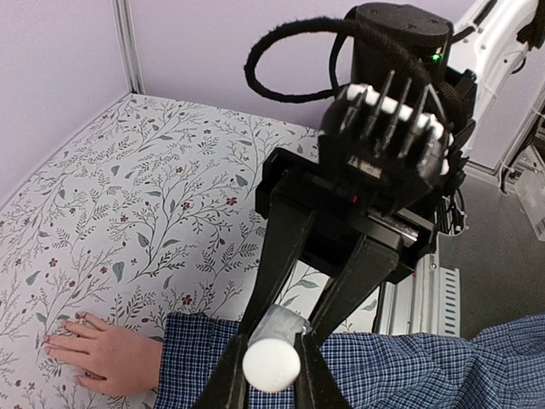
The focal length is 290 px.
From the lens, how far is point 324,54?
549 mm

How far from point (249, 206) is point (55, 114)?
1.702 ft

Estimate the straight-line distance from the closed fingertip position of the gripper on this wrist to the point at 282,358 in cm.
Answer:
2.2

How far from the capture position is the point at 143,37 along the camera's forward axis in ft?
2.130

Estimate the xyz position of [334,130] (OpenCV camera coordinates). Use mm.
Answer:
(16, -18, 71)

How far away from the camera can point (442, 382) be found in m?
0.224

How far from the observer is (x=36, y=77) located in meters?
0.447

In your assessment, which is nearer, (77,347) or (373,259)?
(373,259)

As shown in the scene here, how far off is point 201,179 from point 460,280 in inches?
18.47

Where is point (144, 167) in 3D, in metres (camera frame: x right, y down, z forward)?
(-0.239, -0.063, 0.517)

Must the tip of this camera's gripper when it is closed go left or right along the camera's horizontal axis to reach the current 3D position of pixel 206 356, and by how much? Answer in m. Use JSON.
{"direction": "left", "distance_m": 0.064}

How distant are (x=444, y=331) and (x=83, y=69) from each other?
901 millimetres

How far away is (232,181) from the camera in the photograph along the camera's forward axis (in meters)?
0.502

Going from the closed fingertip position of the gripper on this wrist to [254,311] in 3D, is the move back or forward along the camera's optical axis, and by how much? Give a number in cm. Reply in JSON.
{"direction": "forward", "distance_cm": 3.3}

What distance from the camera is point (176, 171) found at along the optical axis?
513 mm

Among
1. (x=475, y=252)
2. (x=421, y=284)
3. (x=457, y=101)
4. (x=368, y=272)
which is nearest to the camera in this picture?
(x=368, y=272)

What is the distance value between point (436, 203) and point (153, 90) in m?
0.781

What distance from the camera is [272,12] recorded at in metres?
0.519

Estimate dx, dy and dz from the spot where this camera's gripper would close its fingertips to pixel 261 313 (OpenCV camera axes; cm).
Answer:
(-0.4, -0.1, 3.2)

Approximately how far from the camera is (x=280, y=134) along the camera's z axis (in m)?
0.605

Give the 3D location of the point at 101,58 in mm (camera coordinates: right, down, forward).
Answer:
(-440, -372, 610)

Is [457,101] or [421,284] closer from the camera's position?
[457,101]

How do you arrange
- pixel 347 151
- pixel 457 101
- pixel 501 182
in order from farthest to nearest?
1. pixel 501 182
2. pixel 457 101
3. pixel 347 151

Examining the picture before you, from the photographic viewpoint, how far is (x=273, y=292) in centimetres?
12.8

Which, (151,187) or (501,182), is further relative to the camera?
(501,182)

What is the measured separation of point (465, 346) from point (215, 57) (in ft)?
2.397

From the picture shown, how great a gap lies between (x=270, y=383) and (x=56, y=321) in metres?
0.397
